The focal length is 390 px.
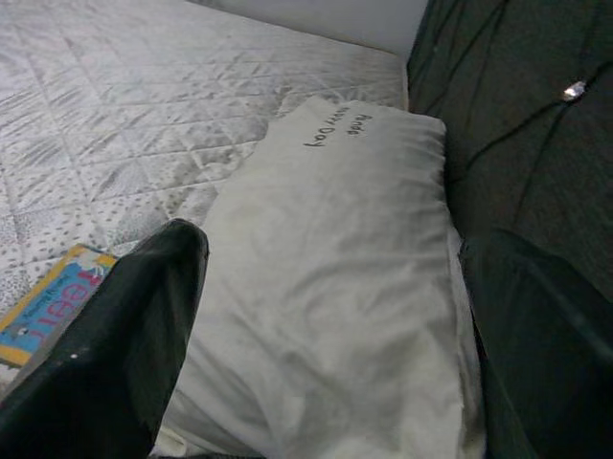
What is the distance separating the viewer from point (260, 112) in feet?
3.086

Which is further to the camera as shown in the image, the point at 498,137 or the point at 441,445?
the point at 498,137

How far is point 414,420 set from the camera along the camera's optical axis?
0.999ft

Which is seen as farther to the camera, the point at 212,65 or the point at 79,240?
the point at 212,65

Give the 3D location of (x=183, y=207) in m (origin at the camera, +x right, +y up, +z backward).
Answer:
(-0.210, 0.032, -0.661)

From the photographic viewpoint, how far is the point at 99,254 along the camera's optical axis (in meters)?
0.556

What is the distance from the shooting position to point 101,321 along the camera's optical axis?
59mm

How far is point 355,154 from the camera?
0.525m

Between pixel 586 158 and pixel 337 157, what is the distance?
11.28 inches

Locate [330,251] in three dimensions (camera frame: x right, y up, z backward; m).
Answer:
(0.023, -0.026, -0.398)

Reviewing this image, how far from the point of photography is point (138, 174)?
0.697m

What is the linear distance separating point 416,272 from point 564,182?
0.488 feet

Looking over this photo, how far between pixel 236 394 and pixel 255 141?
23.78 inches

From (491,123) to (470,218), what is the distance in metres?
0.121

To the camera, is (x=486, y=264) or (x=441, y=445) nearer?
(x=486, y=264)

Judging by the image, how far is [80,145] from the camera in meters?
0.724

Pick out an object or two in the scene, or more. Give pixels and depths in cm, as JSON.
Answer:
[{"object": "pillow", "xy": [335, 288], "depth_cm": 36.9}]

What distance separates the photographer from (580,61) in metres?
0.332
